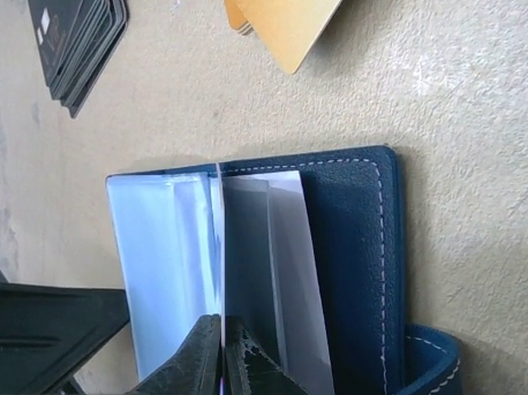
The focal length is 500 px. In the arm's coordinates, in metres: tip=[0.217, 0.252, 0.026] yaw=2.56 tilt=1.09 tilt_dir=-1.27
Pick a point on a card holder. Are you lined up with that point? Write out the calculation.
Card holder: pixel (392, 359)
Going straight down, the gripper lands at: (271, 319)
Gap right in the picture ≈ 0.049 m
Gap up in the picture ≈ 0.006 m (measured parallel to the ground, though from here the point appears below the landing spot)
Picture right, in the arm's axes = (cos(yaw), sin(yaw)) = (cos(2.56), sin(2.56)) = (-0.836, 0.549)
Picture up, in the arm's axes = (-sin(yaw), cos(yaw)) = (-0.549, -0.836)
Move = gap right × picture right + gap up × picture up = 0.049 × (-0.836, 0.549) + 0.006 × (-0.549, -0.836) = (-0.044, 0.022) m
Target = tip + move = (0.217, 0.252) + (-0.044, 0.022) = (0.173, 0.274) m
Length of the move = √((-0.044)² + 0.022²) = 0.049 m
Lined up (within 0.02 m)? 0.049 ≥ 0.02, so no
